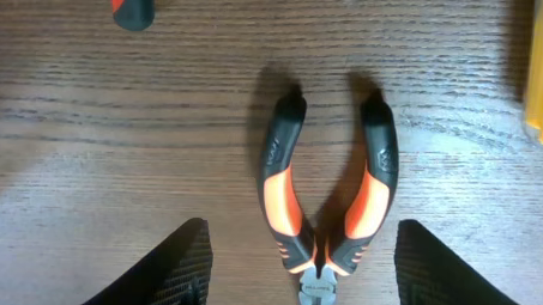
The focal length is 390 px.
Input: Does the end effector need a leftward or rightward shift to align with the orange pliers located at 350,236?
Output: Pretty sure it's right.
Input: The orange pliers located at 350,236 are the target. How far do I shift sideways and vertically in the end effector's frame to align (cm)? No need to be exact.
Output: It's 2 centimeters right and 5 centimeters down.
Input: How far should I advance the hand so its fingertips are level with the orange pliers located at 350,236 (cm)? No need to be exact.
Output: I'd say 5 centimeters.
